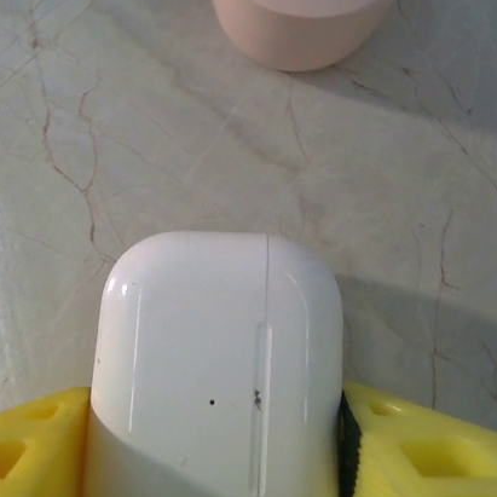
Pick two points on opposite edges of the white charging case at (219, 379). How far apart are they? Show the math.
True size ~ 4.2 cm
Edges: (94, 375), (342, 384)
Apparent size = sqrt((342 - 94)**2 + (384 - 375)**2) = 248 px
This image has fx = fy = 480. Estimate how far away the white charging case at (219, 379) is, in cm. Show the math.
Depth = focal length * true size / apparent size = 480 * 4.2 / 248 = 8.1 cm
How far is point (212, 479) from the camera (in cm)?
7.4
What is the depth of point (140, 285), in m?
0.08
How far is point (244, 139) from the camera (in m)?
0.11
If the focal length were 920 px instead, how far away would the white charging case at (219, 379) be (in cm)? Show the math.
Depth = focal length * true size / apparent size = 920 * 4.2 / 248 = 15.6 cm
